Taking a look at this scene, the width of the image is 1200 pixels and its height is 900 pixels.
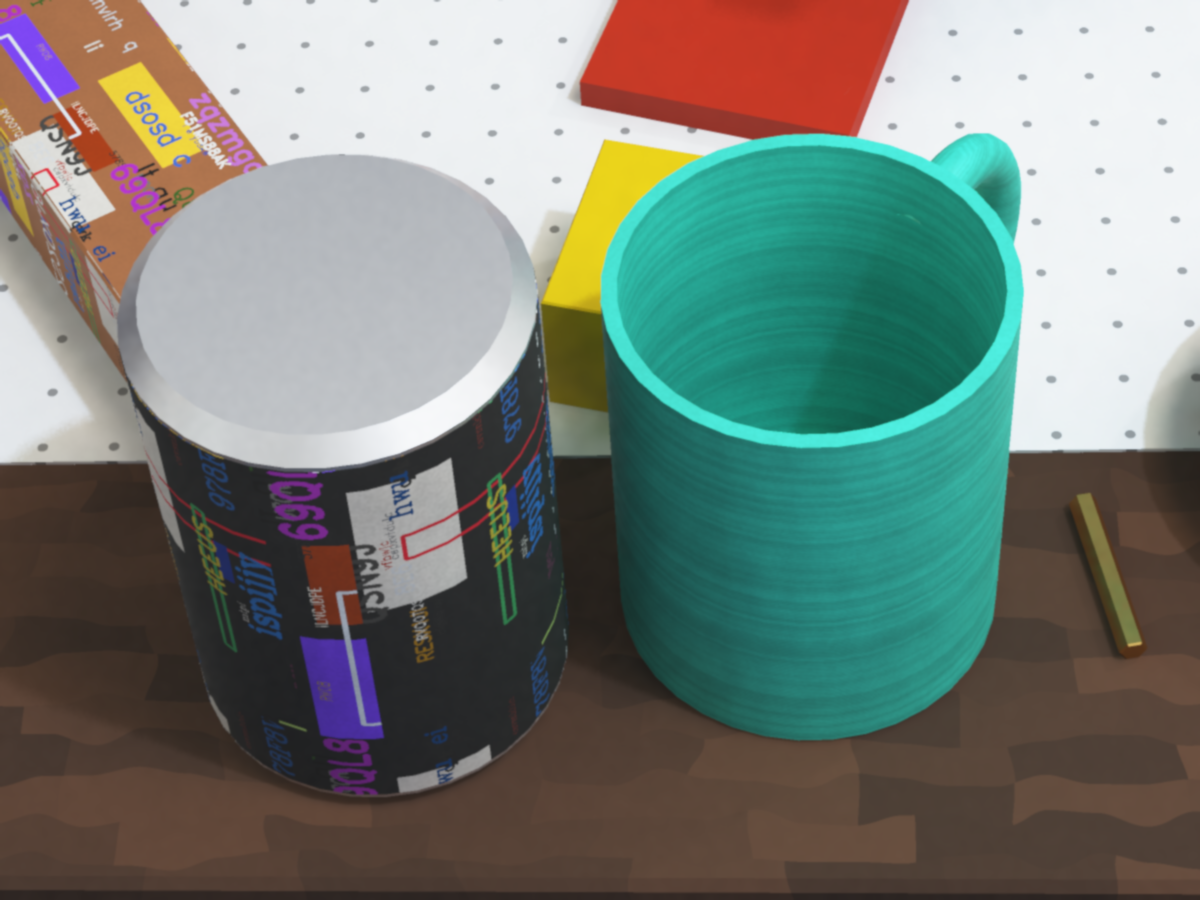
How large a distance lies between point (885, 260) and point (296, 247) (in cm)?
12.2

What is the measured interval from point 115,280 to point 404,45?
0.409 feet

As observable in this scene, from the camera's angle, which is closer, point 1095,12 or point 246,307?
point 246,307

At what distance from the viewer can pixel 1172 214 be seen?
0.678 meters

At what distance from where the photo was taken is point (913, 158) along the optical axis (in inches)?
22.30

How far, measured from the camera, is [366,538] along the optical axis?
52.4 cm

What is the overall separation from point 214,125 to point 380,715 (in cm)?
15.8

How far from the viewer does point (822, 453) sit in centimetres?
52.5

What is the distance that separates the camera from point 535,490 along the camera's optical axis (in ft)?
1.807

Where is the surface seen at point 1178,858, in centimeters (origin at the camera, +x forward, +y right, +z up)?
(57.5, 11.0, -7.8)

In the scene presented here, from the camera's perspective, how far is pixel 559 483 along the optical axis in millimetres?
639

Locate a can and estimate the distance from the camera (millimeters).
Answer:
(354, 467), 509 millimeters

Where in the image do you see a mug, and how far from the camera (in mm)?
(814,341), 613 mm

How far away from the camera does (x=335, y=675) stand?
555 millimetres

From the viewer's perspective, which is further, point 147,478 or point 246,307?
point 147,478

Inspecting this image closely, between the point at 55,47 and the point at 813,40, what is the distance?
17.5cm

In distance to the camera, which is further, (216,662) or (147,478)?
(147,478)

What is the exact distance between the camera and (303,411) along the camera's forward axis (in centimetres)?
51.1

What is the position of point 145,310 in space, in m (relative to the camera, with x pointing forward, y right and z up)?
(0.527, -0.079, 0.024)
